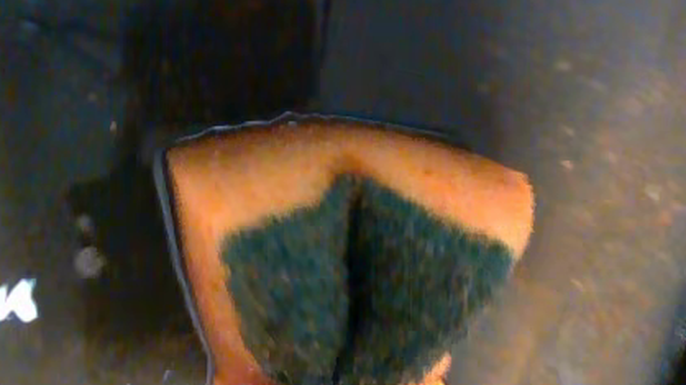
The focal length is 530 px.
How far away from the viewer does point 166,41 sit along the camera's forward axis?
3.23 inches

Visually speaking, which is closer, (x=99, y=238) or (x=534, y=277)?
(x=99, y=238)

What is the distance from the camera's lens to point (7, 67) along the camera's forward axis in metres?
0.08

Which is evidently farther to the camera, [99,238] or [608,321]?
[608,321]

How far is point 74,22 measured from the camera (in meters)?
0.08

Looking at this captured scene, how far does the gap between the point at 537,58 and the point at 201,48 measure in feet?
0.19

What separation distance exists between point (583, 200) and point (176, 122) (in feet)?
0.26

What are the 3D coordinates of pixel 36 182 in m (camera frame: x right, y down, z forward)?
(-0.049, -0.002, 0.083)

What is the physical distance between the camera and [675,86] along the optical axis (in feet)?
0.34

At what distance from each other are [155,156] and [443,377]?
70 millimetres

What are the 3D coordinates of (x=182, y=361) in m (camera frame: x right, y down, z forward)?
(-0.029, 0.031, 0.096)

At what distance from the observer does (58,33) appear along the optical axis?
78 mm

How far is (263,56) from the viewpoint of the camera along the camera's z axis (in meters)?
0.09

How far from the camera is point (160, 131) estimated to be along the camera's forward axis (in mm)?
85

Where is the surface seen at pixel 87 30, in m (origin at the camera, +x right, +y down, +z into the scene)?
(-0.038, -0.024, 0.079)

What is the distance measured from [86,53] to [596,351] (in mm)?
116

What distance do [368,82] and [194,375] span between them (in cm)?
6.2

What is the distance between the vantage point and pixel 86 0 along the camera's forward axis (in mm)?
78

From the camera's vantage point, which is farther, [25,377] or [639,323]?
[639,323]

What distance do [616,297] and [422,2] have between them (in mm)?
74

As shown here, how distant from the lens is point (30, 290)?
0.284ft
